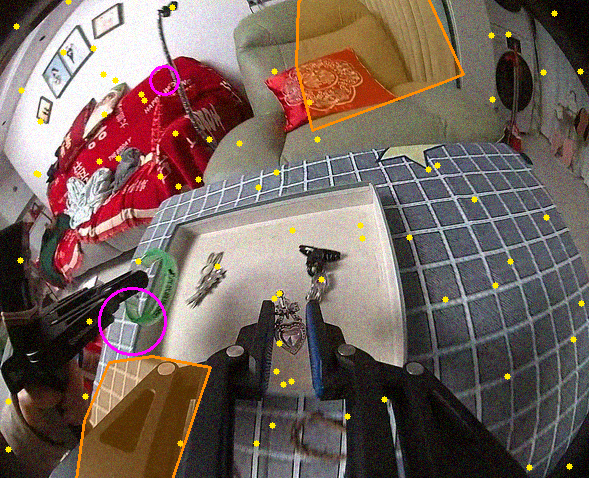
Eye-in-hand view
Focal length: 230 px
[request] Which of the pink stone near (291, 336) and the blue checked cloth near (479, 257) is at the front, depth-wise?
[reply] the pink stone
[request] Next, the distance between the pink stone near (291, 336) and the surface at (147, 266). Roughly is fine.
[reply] 7 in
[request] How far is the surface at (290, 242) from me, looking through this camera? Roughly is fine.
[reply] 11 in
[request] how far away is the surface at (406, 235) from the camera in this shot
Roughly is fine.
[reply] 9 in
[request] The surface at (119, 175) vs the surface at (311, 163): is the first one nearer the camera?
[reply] nope
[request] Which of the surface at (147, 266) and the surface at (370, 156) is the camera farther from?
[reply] the surface at (370, 156)
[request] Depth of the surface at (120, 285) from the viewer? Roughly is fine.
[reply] 7 in
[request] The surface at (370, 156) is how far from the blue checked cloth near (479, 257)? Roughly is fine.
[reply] 9 in
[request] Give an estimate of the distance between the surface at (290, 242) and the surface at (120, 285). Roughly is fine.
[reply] 8 in
